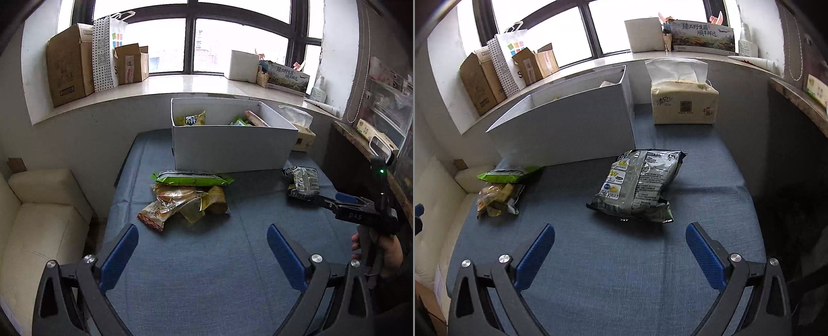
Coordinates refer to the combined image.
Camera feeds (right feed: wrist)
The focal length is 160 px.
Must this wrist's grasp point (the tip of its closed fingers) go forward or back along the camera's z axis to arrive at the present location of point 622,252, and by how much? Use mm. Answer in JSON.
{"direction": "forward", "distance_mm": 29}

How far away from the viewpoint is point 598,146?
0.252 meters

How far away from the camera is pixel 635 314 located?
0.108 meters

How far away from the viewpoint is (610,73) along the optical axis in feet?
1.065

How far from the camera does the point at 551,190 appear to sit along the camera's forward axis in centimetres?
24.5

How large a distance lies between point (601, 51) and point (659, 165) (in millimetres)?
915

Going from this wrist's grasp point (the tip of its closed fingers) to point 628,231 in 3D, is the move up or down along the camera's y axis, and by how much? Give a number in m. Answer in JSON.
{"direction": "down", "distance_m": 0.023}

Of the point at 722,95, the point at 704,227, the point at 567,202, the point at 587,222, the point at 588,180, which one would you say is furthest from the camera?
the point at 722,95

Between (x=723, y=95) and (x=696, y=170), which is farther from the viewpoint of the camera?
(x=723, y=95)

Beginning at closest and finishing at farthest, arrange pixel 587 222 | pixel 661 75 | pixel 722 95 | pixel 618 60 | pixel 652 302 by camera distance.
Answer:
pixel 652 302 → pixel 587 222 → pixel 661 75 → pixel 722 95 → pixel 618 60

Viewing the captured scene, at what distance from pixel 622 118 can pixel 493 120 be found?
0.604m

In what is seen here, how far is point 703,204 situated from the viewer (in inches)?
6.76

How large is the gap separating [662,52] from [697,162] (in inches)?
20.33

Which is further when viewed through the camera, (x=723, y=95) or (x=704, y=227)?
(x=723, y=95)

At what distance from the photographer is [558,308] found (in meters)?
0.121

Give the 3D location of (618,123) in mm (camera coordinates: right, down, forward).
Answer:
(1, -80, 219)

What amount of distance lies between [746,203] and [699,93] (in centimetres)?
20.6

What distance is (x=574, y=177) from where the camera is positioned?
25.5 cm

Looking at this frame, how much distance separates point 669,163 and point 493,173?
32.3 centimetres

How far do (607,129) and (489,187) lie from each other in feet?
0.850

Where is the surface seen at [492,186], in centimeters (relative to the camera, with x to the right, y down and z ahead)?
(-24.9, 1.4, 24.0)

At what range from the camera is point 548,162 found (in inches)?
11.23

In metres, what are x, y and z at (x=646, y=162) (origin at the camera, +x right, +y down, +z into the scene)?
(0.032, -0.018, 0.180)

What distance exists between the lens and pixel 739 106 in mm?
331

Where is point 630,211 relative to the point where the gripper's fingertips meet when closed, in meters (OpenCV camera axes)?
(0.011, -0.003, 0.034)

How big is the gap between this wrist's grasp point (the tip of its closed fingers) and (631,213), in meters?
0.037

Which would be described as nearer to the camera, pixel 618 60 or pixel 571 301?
pixel 571 301
